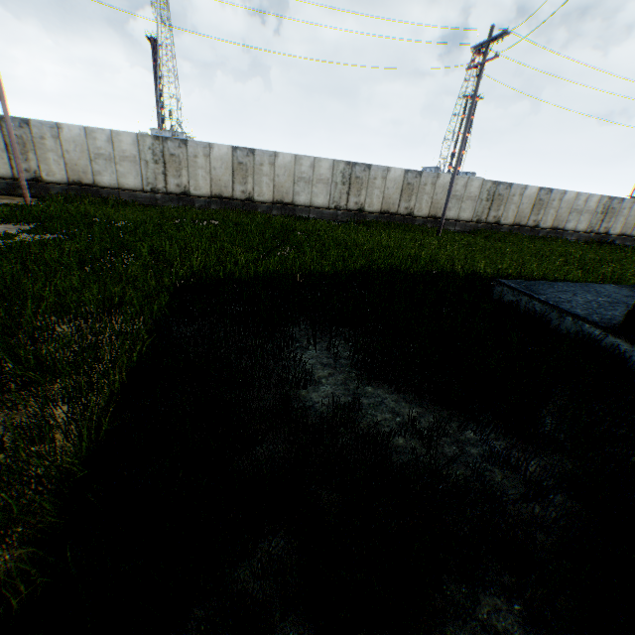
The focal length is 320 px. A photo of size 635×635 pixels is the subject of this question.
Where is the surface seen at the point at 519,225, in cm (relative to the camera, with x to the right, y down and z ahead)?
(1564, -711, 2459)

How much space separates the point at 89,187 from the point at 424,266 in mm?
18300

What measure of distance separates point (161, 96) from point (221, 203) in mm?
77554

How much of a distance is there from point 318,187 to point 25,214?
14.5 m

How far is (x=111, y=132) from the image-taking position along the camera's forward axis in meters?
16.7

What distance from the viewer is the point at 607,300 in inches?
320

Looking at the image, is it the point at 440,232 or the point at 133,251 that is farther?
the point at 440,232

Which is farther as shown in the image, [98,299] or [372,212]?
[372,212]

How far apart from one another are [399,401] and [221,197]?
18.3 meters

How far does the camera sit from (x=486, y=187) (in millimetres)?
22656

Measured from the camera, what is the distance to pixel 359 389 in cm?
466

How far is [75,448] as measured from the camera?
283cm

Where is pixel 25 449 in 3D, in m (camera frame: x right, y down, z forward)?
(-2.60, 1.18, 2.82)

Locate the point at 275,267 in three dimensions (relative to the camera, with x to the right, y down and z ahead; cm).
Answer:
(-122, -145, 921)

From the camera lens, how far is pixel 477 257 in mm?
12750

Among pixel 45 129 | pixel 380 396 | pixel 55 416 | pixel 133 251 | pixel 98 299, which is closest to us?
pixel 55 416

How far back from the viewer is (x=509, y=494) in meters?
2.98

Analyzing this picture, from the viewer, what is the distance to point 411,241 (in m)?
15.2

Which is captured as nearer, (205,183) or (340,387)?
(340,387)

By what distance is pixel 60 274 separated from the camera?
661 cm

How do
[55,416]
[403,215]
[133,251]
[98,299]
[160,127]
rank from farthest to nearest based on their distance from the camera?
[160,127] → [403,215] → [133,251] → [98,299] → [55,416]

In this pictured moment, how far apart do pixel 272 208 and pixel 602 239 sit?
91.5ft

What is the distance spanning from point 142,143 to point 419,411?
19982 mm
